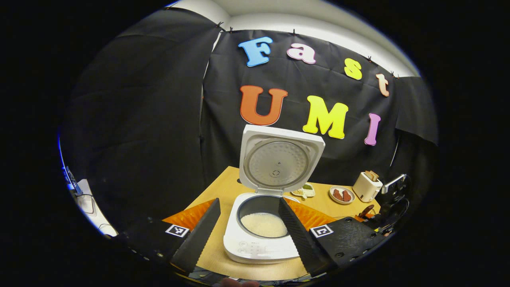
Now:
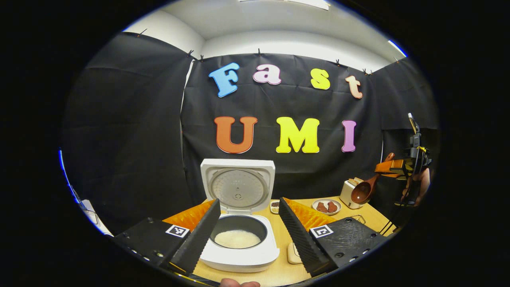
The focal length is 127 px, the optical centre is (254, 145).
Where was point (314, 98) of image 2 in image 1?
[345, 85]
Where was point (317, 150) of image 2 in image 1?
[342, 136]
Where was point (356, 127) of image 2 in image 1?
[379, 122]
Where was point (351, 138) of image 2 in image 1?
[374, 132]
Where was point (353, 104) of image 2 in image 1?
[380, 100]
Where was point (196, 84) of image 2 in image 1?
[224, 52]
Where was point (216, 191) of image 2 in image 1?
[252, 165]
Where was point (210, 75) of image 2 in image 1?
[240, 45]
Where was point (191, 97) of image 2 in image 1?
[216, 64]
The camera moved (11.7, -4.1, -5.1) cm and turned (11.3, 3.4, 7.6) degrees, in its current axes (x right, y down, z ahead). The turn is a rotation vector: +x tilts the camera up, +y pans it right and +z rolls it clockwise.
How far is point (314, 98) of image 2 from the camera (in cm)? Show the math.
Match in image 1: (345, 85)
Lens distortion: too large to triangulate
Estimated depth ≈ 85.0 cm
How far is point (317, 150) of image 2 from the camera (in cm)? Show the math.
Match in image 1: (342, 136)
Lens distortion: too large to triangulate
Estimated depth ≈ 87.5 cm
